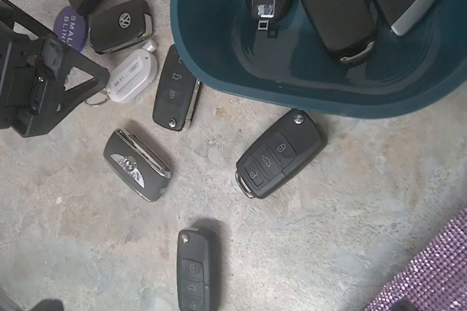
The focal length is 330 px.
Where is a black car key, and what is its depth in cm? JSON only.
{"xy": [291, 142], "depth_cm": 22.5}
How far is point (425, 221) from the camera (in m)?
0.203
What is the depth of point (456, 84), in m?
0.142
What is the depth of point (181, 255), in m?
0.264
